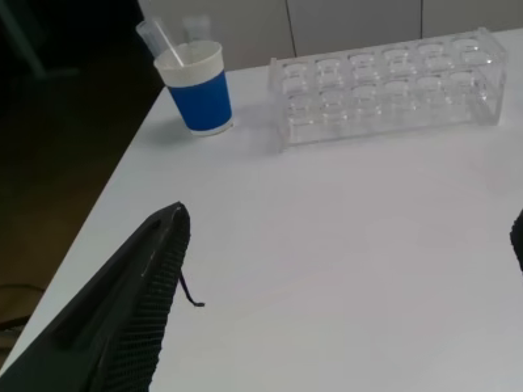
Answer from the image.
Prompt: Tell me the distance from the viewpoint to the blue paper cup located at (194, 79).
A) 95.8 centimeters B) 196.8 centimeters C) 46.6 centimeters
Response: C) 46.6 centimeters

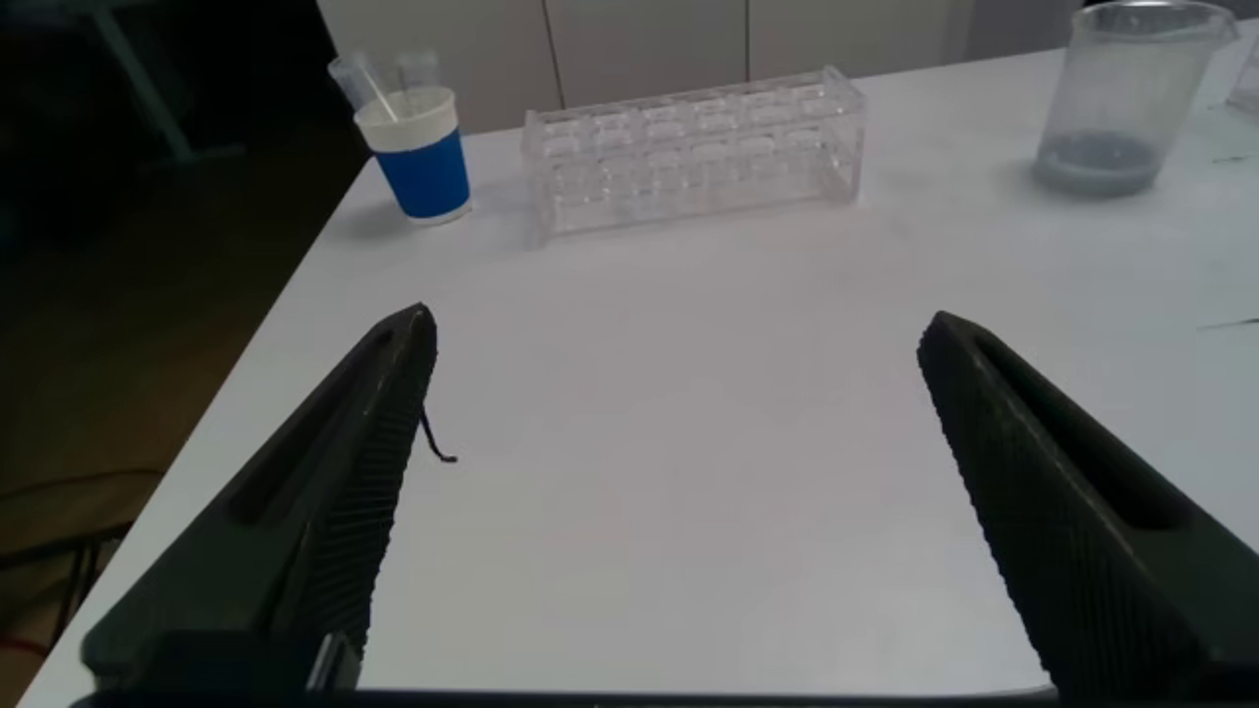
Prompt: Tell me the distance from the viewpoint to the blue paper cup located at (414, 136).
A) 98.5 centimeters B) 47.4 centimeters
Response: B) 47.4 centimeters

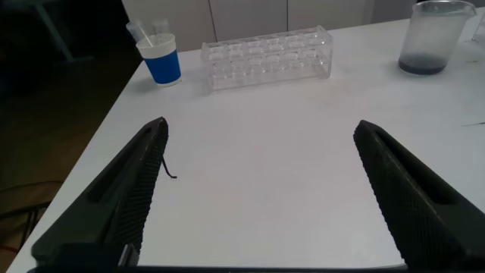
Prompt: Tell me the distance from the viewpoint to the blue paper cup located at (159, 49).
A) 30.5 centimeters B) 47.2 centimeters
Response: B) 47.2 centimeters

